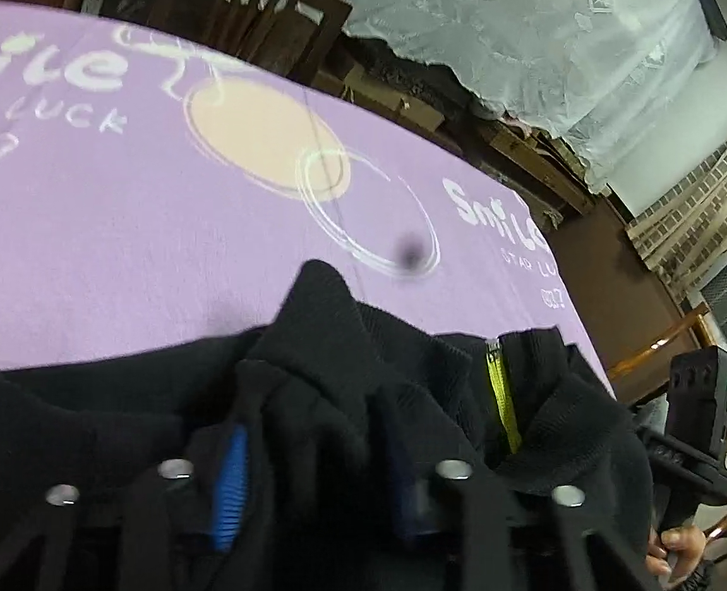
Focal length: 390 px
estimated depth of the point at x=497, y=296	15.3 inches
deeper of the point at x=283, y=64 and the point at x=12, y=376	the point at x=283, y=64
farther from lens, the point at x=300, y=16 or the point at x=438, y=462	the point at x=300, y=16
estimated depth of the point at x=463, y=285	13.8 inches
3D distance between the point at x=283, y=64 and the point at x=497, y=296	26.6 inches
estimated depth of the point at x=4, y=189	5.0 inches
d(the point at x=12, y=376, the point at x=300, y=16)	32.5 inches
